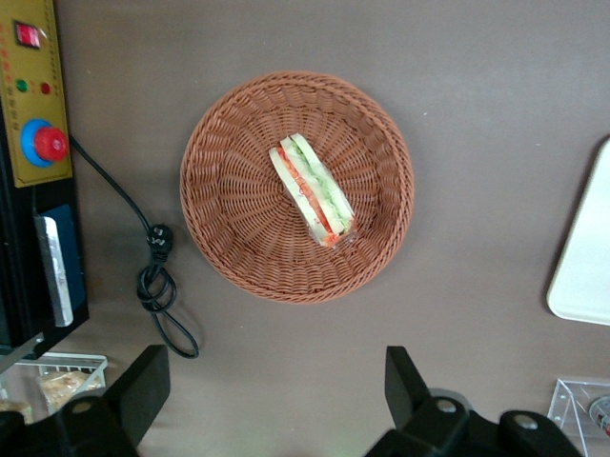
Moving from the sandwich to the red button at (47, 143), does the horizontal pixel coordinate increase?
Answer: No.
Suppose the camera were aimed squarely at the sandwich. Which way, right or left, should it pan to center the red button at (47, 143)?
Answer: Left.
